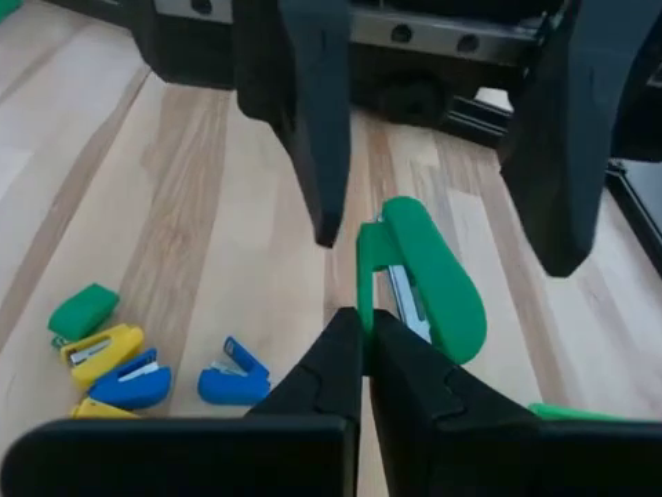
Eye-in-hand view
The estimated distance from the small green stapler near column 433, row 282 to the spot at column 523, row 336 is 30.8 centimeters.
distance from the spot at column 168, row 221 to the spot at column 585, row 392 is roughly 34.8 centimeters
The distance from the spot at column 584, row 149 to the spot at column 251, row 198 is 29.2 centimeters.
